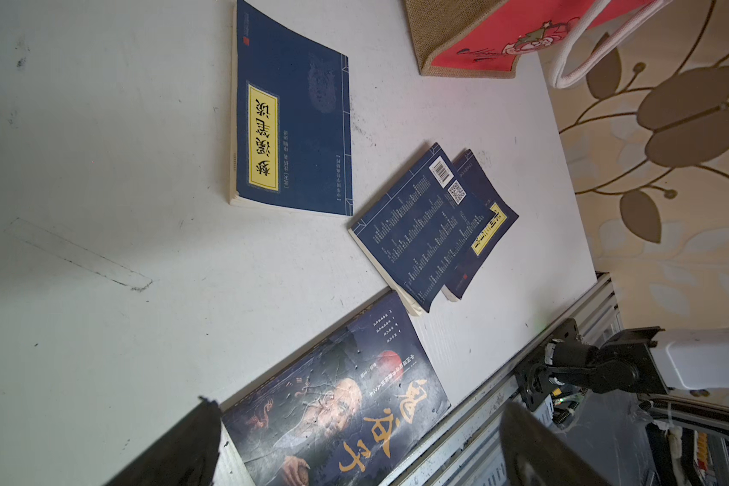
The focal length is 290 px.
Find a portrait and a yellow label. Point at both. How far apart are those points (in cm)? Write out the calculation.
Portrait: at (333, 399), depth: about 28.4 cm
Yellow label: at (263, 138), depth: about 27.6 cm
Difference in the image plane: about 24.9 cm
Depth difference = 28.4 - 27.6 = 0.8 cm
Straight-line distance = sqrt(difference in the image plane^2 + depth difference^2) = sqrt(24.9^2 + 0.8^2) = 24.9 cm
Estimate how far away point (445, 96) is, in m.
0.438
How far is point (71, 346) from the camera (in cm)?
20.6
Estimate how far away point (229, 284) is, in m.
0.262
